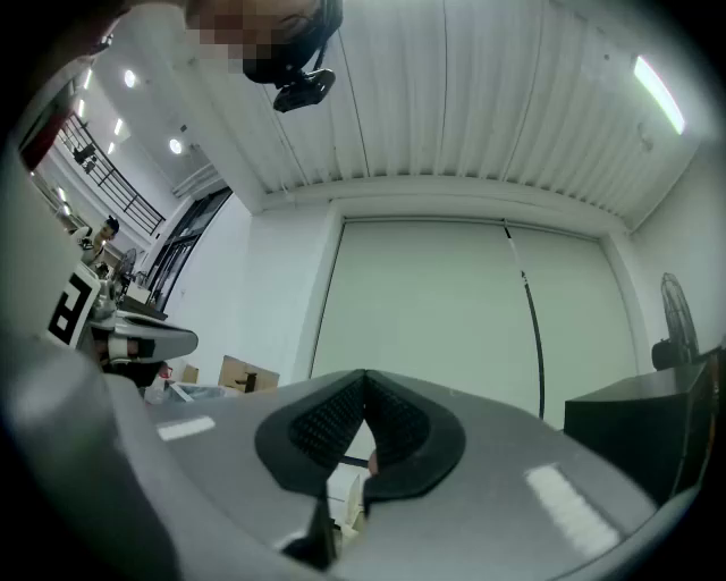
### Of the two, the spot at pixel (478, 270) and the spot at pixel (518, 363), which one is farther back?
the spot at pixel (478, 270)

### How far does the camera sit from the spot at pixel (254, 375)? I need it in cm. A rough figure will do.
95 cm

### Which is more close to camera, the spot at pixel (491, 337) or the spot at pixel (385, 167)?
the spot at pixel (491, 337)

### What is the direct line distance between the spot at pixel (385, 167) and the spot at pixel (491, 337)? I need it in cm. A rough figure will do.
181 cm

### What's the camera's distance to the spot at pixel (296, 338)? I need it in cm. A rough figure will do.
108 cm

